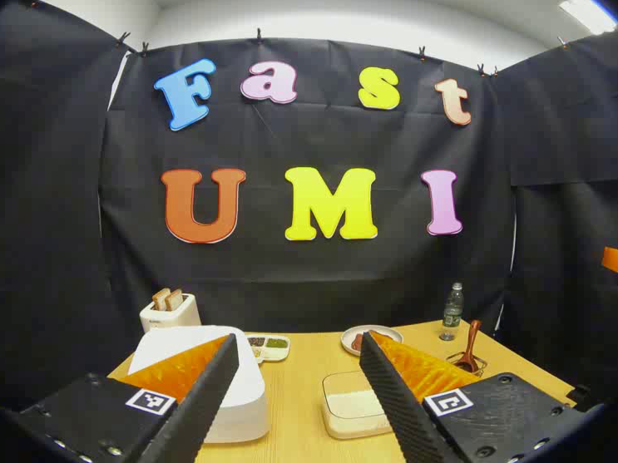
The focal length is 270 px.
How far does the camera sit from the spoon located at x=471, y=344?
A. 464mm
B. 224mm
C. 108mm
A
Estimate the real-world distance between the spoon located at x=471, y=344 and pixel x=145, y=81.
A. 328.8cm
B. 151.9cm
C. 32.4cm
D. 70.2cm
B
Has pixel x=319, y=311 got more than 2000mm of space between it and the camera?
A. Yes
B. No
B
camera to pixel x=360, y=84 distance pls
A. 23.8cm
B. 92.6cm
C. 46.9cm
B
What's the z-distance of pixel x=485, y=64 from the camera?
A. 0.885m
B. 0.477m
A
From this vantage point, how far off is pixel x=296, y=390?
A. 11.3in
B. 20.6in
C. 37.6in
B
